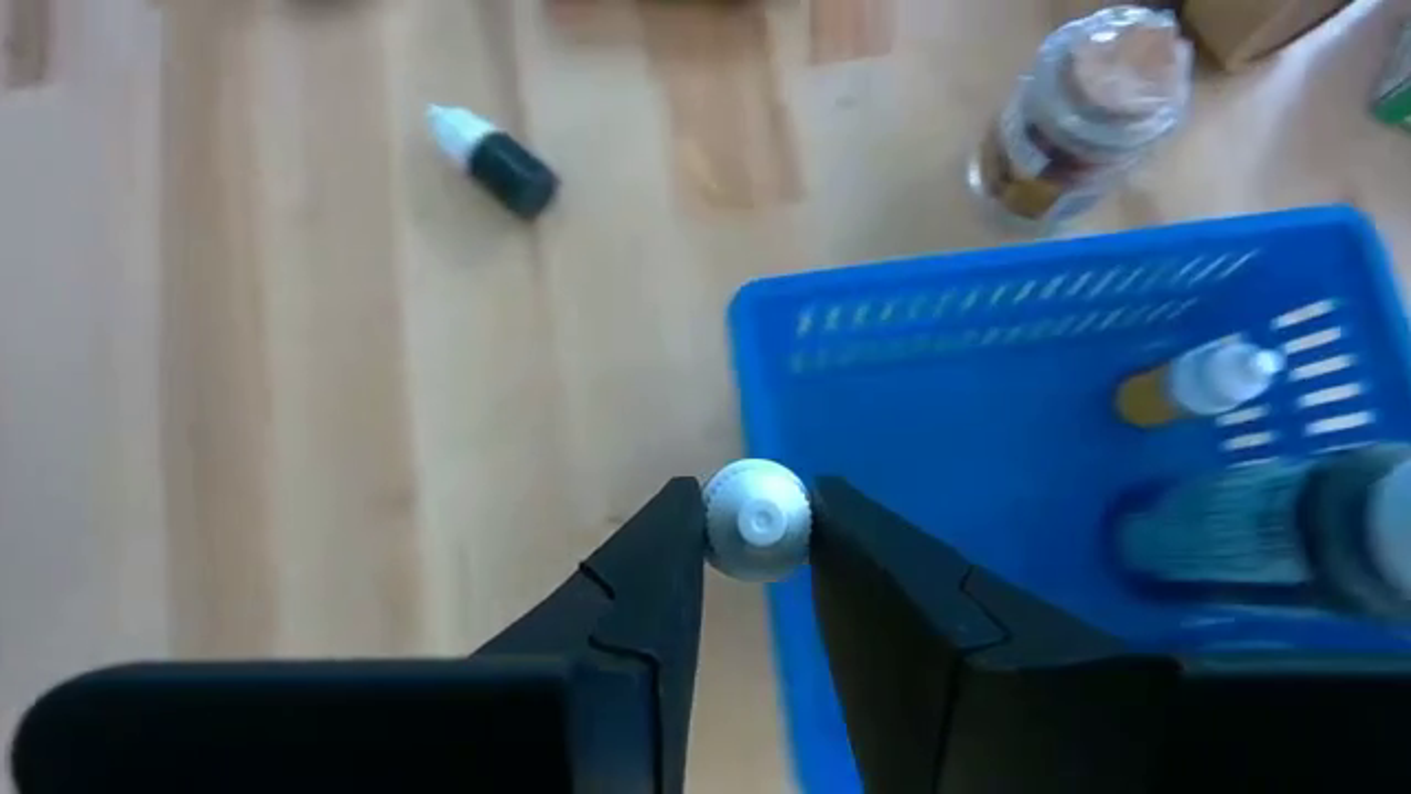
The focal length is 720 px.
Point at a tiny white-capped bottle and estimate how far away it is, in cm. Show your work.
Pixel: (757, 519)
Edge pixels: (756, 459), (756, 581)
Size in the image = 581 - 459 = 122 px
Physical size ≈ 1.7 cm
Depth = focal length · physical size / size in the image = 720 · 1.7 / 122 = 10.0 cm
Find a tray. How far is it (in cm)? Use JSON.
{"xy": [995, 331], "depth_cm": 20.4}
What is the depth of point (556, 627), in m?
0.063
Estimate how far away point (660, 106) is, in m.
0.241
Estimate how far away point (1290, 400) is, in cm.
18.2
